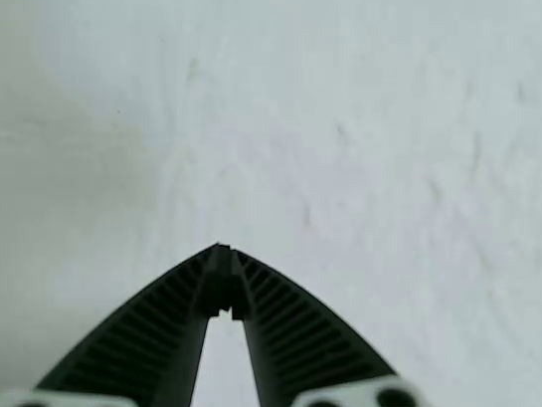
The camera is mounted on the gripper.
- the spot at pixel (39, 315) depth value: 206 millimetres
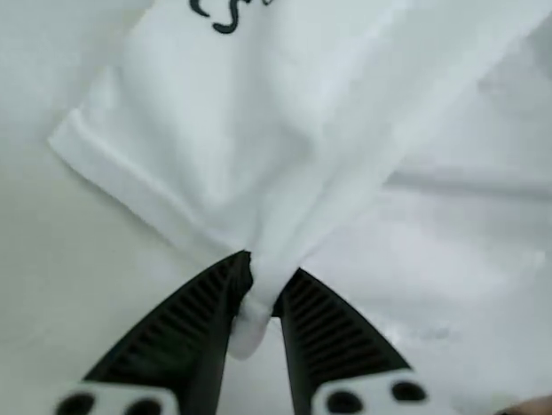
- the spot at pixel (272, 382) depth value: 215 millimetres
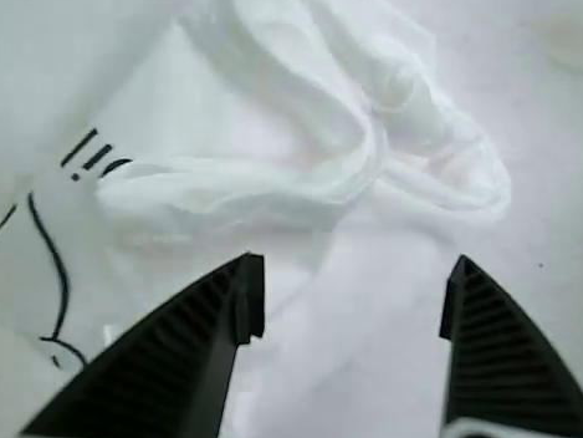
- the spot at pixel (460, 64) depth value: 186 millimetres
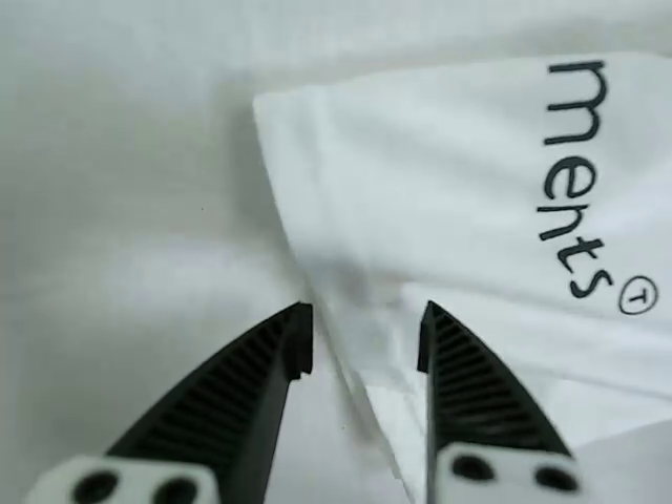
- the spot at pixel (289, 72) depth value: 123 millimetres
